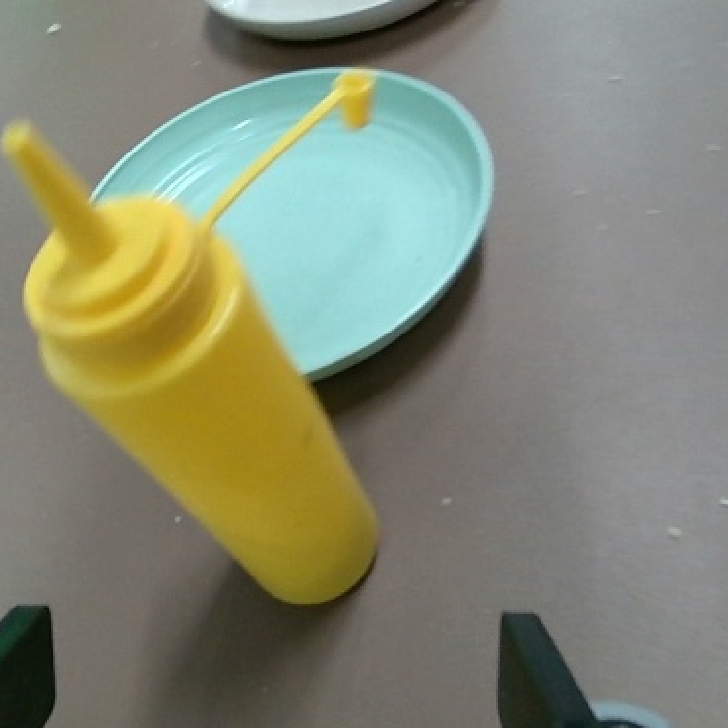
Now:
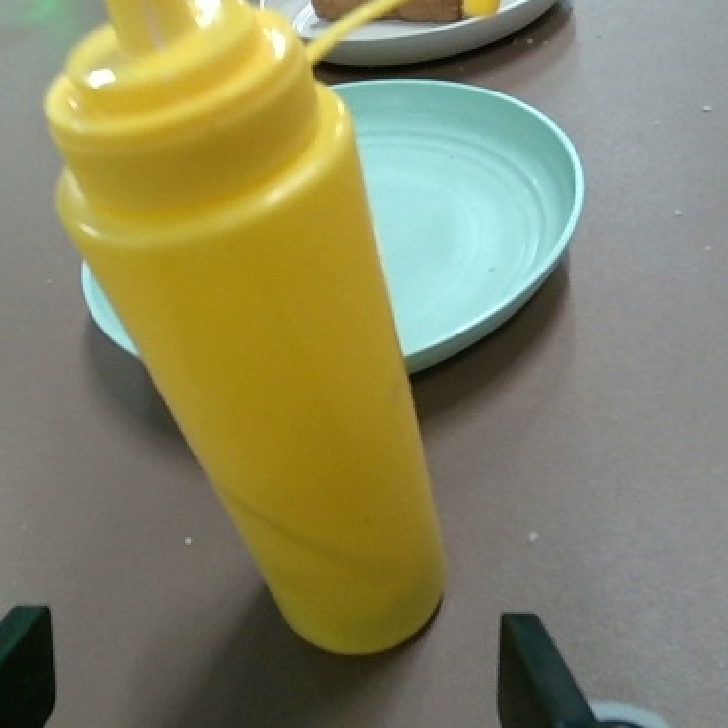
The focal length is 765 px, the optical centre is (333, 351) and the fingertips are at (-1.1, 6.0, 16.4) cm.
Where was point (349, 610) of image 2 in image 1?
[301, 576]
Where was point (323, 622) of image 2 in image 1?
[283, 584]
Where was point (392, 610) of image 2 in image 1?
[335, 572]
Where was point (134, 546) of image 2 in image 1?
[134, 526]
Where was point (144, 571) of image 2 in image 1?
[144, 547]
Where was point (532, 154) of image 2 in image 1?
[451, 141]
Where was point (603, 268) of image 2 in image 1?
[514, 247]
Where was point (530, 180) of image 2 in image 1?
[449, 166]
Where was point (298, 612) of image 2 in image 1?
[263, 577]
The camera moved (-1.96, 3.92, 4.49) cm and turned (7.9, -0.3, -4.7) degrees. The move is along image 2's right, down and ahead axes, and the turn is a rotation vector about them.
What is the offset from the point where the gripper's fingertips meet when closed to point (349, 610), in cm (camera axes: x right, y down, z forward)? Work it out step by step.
Match in image 1: (301, 576)
Lens distortion: small
Corrected for the turn = (301, 576) rotated by (-7.9, 0.3, 4.7) degrees = (280, 693)
Disparity in y = 693 − 610 = 83 px
Pixels from centre = 693 − 351 = 342 px
Depth = (focal length × move down − pixels from centre × move ahead) / disparity = (765 × 3.92 − 342 × 4.49) / 83 = (2998.8 − 1535.58) / 83 = 1463.22 / 83 = 17.6 cm
Right of the camera = (x − centre x) × depth / focal length = (349 − 333) × 17.6 / 765 = 0.4 cm
Down from the camera = (y − centre y) × depth / focal length = (610 − 351) × 17.6 / 765 = 6.0 cm
From the fingertips = (right, down, depth) − fingertips = (0.4, 6.0, 17.6) − (-1.1, 6.0, 16.4) = (1.5, 0.0, 1.2) cm
Would the fingertips close on that exact spot? maybe
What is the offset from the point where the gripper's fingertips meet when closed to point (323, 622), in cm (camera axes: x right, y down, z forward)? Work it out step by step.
Match in image 1: (283, 584)
Lens distortion: small
Corrected for the turn = (283, 584) rotated by (-7.9, 0.3, 4.7) degrees = (260, 700)
Disparity in y = 700 − 622 = 78 px
Pixels from centre = 700 − 351 = 349 px
Depth = (focal length × move down − pixels from centre × move ahead) / disparity = (765 × 3.92 − 349 × 4.49) / 78 = (2998.8 − 1567.01) / 78 = 1431.79 / 78 = 18.4 cm
Right of the camera = (x − centre x) × depth / focal length = (323 − 333) × 18.4 / 765 = -0.2 cm
Down from the camera = (y − centre y) × depth / focal length = (622 − 351) × 18.4 / 765 = 6.5 cm
From the fingertips = (right, down, depth) − fingertips = (-0.2, 6.5, 18.4) − (-1.1, 6.0, 16.4) = (0.9, 0.5, 2.0) cm
Would the fingertips close on that exact spot? no
